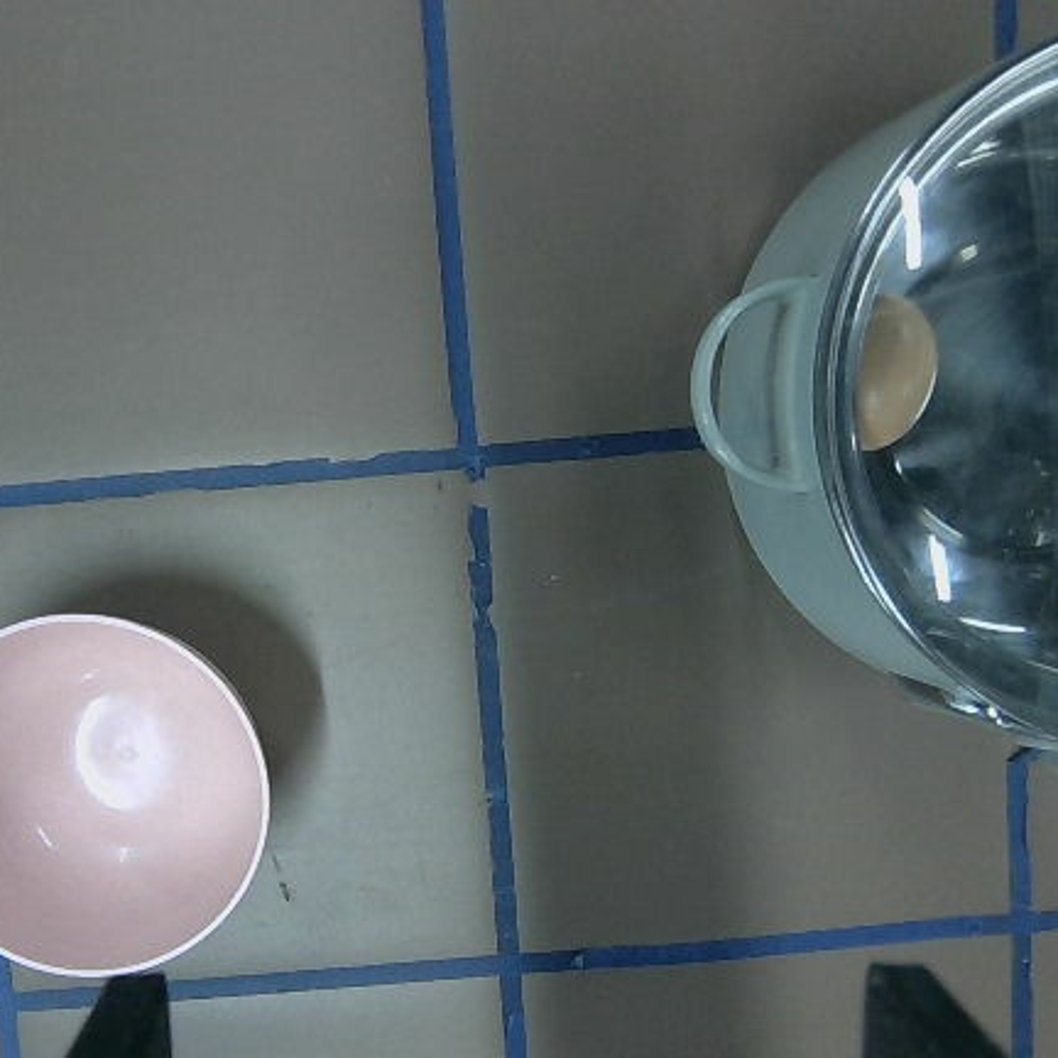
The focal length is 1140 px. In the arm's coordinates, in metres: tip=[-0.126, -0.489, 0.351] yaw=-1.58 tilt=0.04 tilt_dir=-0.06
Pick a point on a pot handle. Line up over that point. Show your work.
Pot handle: at (792, 292)
Where the gripper would land: (453, 661)
Offset right in the picture ≈ 0.115 m
Offset up in the picture ≈ 0.139 m
Picture right, in the arm's axes = (cos(yaw), sin(yaw)) = (cos(-1.58), sin(-1.58)) = (-0.009, -1.000)
Picture up, in the arm's axes = (-sin(yaw), cos(yaw)) = (1.000, -0.009)
Move = offset right × picture right + offset up × picture up = 0.115 × (-0.009, -1.000) + 0.139 × (1.000, -0.009) = (0.138, -0.116) m
Target = tip + move = (-0.126, -0.489) + (0.138, -0.116) = (0.012, -0.605) m
Length of the move = √(0.138² + (-0.116)²) = 0.180 m
Lined up before the move (within 0.02 m)? 0.180 ≥ 0.02, so no
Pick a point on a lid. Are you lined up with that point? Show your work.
Lid: at (1010, 348)
Where the gripper would land: (453, 661)
Offset right in the picture ≈ 0.231 m
Offset up in the picture ≈ 0.129 m
Picture right, in the arm's axes = (cos(yaw), sin(yaw)) = (cos(-1.58), sin(-1.58)) = (-0.009, -1.000)
Picture up, in the arm's axes = (-sin(yaw), cos(yaw)) = (1.000, -0.009)
Move = offset right × picture right + offset up × picture up = 0.231 × (-0.009, -1.000) + 0.129 × (1.000, -0.009) = (0.127, -0.232) m
Target = tip + move = (-0.126, -0.489) + (0.127, -0.232) = (0.001, -0.721) m
Length of the move = √(0.127² + (-0.232)²) = 0.264 m
Lined up (within 0.02 m)? 0.264 ≥ 0.02, so no
